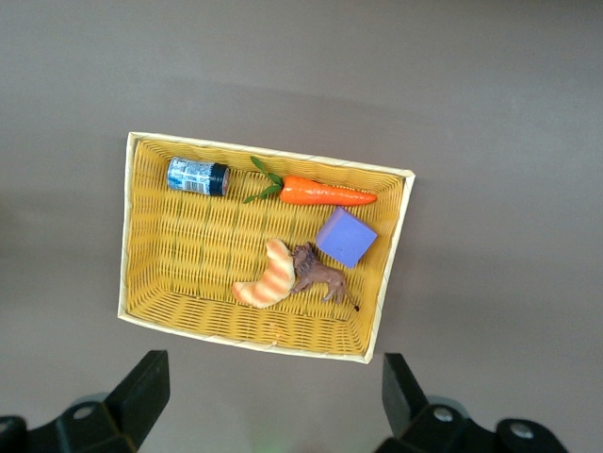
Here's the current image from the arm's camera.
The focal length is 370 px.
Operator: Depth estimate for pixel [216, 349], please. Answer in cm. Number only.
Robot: 61.4
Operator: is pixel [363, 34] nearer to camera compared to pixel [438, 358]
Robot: yes
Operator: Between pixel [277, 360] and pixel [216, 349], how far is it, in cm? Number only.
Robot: 10.5
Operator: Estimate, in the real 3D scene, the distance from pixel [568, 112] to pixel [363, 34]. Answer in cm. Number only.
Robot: 32.3
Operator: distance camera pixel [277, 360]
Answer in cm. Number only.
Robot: 61.5
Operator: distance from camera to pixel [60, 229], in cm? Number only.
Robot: 58.2
